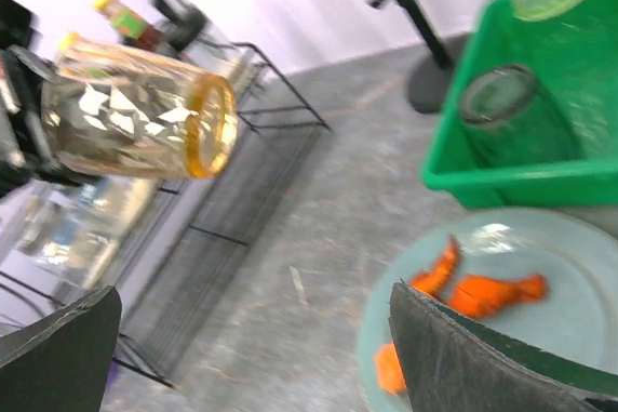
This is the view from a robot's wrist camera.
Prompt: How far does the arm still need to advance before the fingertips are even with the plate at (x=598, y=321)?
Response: 7.5cm

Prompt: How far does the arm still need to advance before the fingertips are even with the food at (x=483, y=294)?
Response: 11.2cm

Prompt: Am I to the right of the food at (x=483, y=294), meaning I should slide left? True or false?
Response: false

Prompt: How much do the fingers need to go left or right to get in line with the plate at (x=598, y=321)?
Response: 23.3cm to the right

